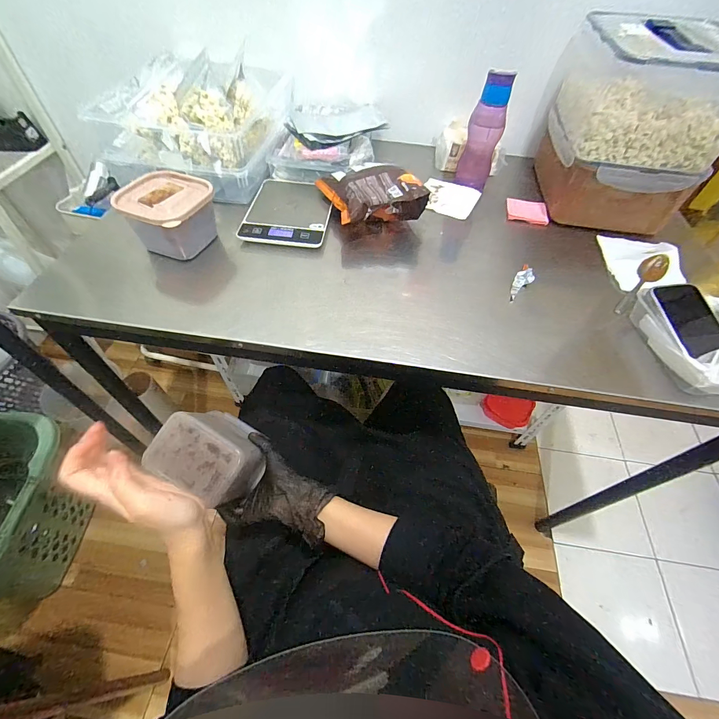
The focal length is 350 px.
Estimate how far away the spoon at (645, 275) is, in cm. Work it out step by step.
Edges: (614, 310), (668, 257)
True span across the line of sight ~ 12.4 cm
Span in pixels = sqrt((668 - 614)**2 + (310 - 257)**2) = 76 px
Depth = focal length * true span / span in pixels = 350 * 12.4 / 76 = 57.1 cm
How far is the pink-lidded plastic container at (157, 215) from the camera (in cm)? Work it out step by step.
Edges: (112, 207), (214, 208)
True span across the line of sight ~ 16.4 cm
Span in pixels = sqrt((214 - 112)**2 + (208 - 207)**2) = 102 px
Depth = focal length * true span / span in pixels = 350 * 16.4 / 102 = 56.3 cm
